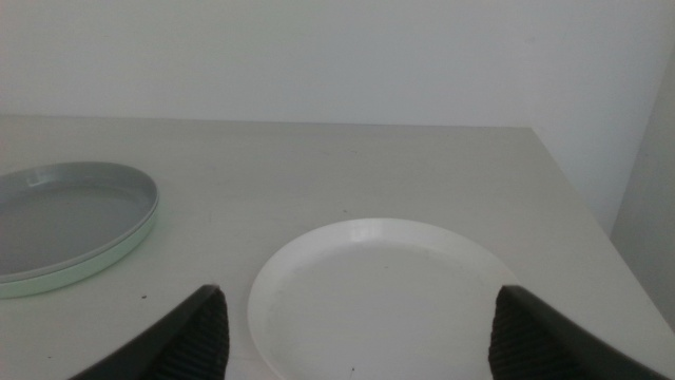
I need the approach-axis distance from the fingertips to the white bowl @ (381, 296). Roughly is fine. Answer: 198 millimetres
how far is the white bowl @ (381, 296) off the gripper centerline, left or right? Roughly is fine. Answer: right: 26 millimetres
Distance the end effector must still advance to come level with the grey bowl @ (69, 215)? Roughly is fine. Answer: 309 millimetres
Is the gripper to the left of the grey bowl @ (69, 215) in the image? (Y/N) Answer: N
